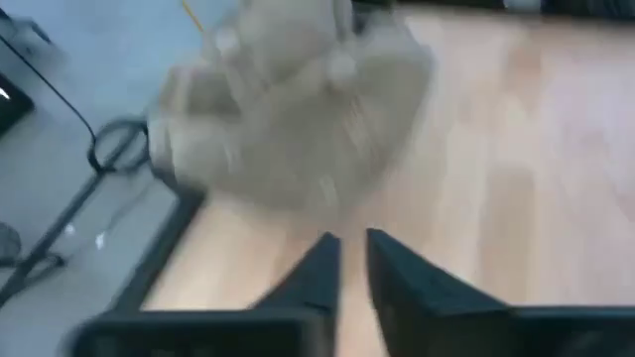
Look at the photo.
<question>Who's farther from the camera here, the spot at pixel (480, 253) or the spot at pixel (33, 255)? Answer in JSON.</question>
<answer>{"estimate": "spot at pixel (33, 255)"}</answer>
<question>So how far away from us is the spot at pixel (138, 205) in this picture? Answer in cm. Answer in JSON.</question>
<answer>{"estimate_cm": 143}</answer>
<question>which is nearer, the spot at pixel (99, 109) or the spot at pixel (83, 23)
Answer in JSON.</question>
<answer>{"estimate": "spot at pixel (99, 109)"}</answer>
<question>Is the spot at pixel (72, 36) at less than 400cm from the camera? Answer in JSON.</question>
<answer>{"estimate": true}</answer>
